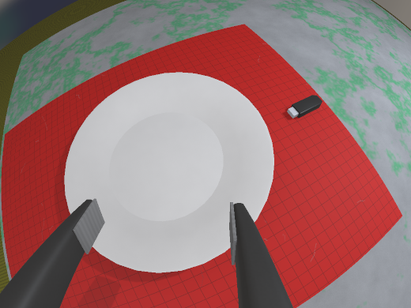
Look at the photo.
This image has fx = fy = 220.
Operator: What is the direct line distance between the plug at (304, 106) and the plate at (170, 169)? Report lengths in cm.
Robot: The distance separating the plug at (304, 106) and the plate at (170, 169) is roughly 15.7 cm.
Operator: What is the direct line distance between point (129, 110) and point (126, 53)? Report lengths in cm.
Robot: The distance separating point (129, 110) and point (126, 53) is roughly 13.0 cm.
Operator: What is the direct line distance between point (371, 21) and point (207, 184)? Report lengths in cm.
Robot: The distance separating point (371, 21) and point (207, 184) is roughly 55.2 cm.
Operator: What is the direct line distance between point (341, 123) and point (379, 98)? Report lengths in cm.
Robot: The distance separating point (341, 123) and point (379, 98) is roughly 10.0 cm.
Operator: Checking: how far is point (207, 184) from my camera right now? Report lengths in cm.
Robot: Along the camera's viewing axis, point (207, 184) is 19.3 cm out.
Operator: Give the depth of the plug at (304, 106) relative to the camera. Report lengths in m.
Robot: From where the picture was taken, the plug at (304, 106) is about 0.219 m away.
